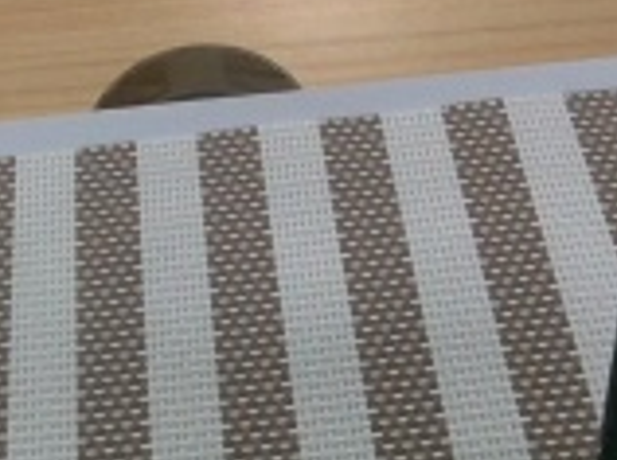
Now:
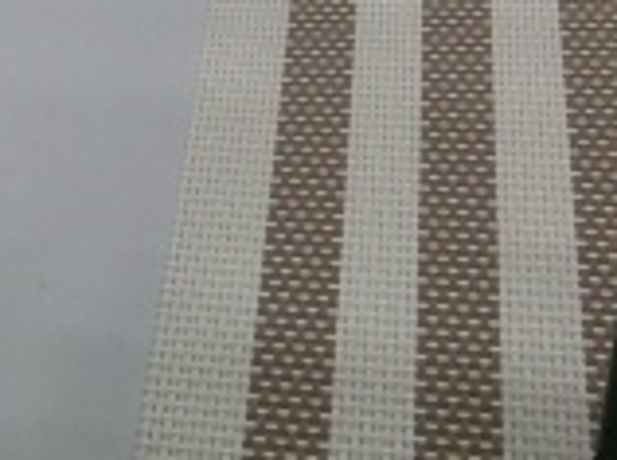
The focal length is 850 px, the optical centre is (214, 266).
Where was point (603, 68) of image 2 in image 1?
out of view
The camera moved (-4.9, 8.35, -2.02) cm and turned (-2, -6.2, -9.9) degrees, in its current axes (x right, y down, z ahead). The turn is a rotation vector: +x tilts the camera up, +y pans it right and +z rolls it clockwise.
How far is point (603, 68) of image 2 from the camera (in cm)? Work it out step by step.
Match in image 1: out of view, so can't triangulate
Depth by eye: about 13.7 cm
